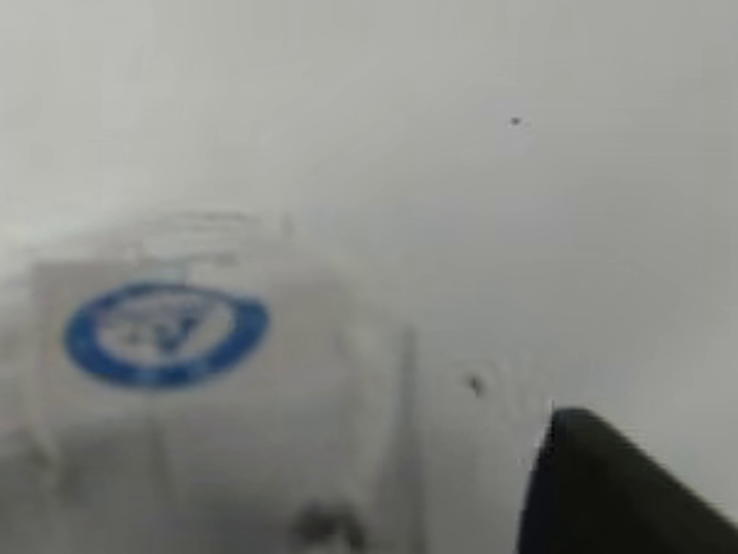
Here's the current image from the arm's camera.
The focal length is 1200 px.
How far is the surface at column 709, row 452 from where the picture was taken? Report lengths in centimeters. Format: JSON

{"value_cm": 18.7}

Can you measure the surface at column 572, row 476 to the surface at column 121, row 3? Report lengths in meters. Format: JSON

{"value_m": 0.093}

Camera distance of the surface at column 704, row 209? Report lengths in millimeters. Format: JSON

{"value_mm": 182}

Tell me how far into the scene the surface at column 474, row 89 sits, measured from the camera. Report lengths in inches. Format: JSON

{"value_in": 6.8}

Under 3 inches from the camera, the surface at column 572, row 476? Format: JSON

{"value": false}

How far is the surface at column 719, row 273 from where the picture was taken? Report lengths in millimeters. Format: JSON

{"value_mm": 184}

